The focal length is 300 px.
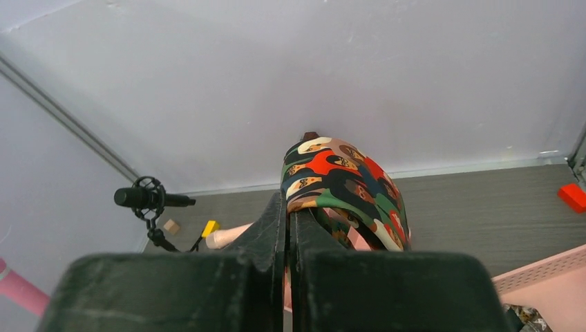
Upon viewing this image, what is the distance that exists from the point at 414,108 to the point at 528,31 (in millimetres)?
219

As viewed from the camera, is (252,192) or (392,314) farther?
(252,192)

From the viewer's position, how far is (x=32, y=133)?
2.404 ft

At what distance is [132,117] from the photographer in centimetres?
77.9

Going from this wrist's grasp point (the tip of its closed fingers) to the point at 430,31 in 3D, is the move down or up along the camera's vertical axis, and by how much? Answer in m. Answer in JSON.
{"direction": "up", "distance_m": 0.248}

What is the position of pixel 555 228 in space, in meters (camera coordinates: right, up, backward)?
(0.503, -0.119, -0.570)

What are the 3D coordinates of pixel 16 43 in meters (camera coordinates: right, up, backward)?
(-0.610, 0.271, -0.652)

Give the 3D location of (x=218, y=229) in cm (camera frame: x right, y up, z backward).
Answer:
(-21.9, -17.8, -85.4)

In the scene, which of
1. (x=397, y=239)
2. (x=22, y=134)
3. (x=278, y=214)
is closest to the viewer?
(x=278, y=214)

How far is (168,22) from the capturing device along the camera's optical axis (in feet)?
1.85

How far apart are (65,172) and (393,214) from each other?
0.93 meters

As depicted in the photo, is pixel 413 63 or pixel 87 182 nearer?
pixel 413 63

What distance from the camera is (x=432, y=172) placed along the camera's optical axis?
2.427 ft

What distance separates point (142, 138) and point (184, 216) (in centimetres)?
27.0

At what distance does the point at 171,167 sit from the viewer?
3.045ft

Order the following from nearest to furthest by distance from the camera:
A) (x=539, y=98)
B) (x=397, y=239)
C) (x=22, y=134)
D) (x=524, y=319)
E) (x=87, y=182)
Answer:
(x=397, y=239) → (x=524, y=319) → (x=539, y=98) → (x=22, y=134) → (x=87, y=182)

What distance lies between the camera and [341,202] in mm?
122

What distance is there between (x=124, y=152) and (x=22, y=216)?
289 millimetres

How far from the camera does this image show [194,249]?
2.697 feet

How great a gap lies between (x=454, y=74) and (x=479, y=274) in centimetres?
62.4

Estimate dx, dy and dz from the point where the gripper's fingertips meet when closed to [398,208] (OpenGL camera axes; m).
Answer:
(0.058, -0.005, -0.008)

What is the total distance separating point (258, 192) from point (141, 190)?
1.129 feet

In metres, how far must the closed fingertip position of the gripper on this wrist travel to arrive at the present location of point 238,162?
0.73

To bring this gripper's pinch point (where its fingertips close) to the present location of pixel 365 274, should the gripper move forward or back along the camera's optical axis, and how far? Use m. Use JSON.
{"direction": "back", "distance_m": 0.117}

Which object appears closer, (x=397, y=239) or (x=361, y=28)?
(x=397, y=239)

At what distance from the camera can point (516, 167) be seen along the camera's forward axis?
0.68 metres

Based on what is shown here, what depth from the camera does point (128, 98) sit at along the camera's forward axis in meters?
0.73
